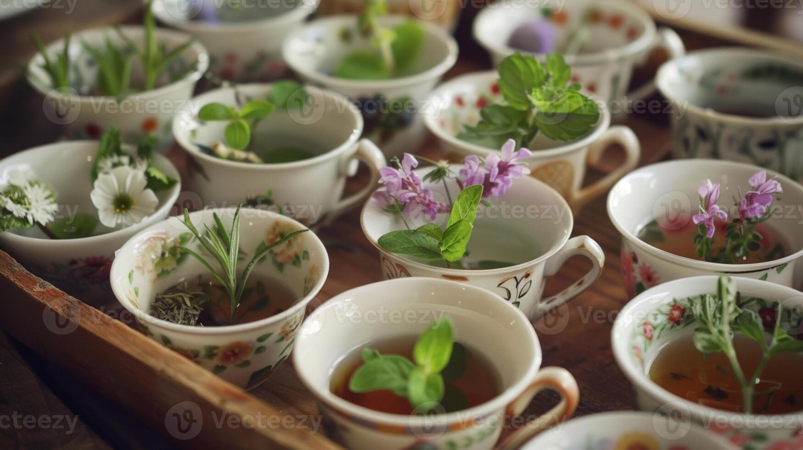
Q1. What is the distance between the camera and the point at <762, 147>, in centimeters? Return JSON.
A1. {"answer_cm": 56.7}

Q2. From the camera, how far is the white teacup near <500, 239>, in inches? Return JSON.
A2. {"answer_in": 20.6}

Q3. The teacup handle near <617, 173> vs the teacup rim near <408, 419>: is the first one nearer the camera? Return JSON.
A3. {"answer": false}

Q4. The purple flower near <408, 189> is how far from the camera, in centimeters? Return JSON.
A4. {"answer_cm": 49.6}

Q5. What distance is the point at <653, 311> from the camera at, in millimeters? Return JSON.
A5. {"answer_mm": 450}

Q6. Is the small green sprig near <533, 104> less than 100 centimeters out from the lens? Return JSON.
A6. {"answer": true}

